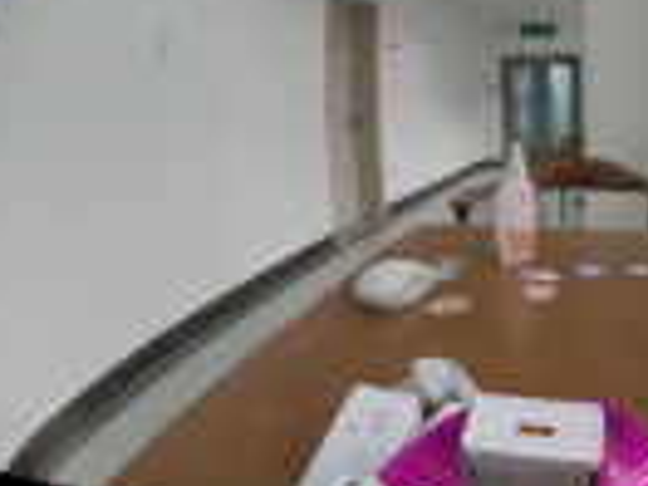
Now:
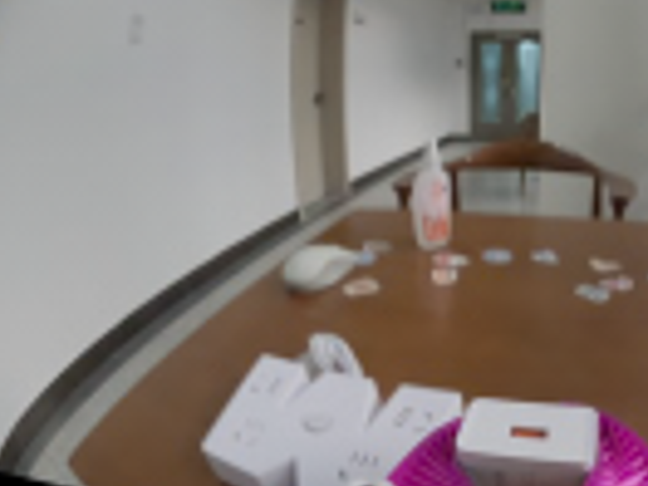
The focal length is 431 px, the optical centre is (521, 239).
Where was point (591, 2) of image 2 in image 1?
[635, 18]
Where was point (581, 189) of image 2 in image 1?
[638, 207]
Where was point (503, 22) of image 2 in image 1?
[533, 46]
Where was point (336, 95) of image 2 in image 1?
[370, 120]
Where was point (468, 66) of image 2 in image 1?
[501, 91]
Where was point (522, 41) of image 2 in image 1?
[553, 66]
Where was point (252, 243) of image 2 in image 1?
[289, 267]
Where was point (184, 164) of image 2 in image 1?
[217, 185]
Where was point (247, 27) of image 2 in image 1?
[281, 48]
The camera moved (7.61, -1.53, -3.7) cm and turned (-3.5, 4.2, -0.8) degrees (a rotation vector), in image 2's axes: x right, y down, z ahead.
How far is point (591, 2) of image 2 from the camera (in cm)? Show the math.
In image 1: (635, 18)
Lens distortion: too large to triangulate
Depth by eye ≈ 148.4 cm
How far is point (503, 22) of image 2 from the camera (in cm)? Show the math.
In image 1: (533, 46)
Lens distortion: too large to triangulate
Depth by eye ≈ 665.6 cm
